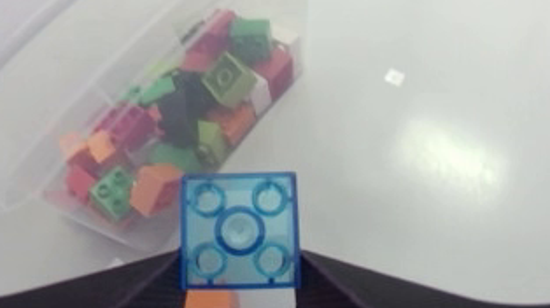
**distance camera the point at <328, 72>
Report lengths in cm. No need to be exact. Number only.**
36

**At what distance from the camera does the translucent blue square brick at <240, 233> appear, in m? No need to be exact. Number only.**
0.10

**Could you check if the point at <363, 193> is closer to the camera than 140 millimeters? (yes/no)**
no

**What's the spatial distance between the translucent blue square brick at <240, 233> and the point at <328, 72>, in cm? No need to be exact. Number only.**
29

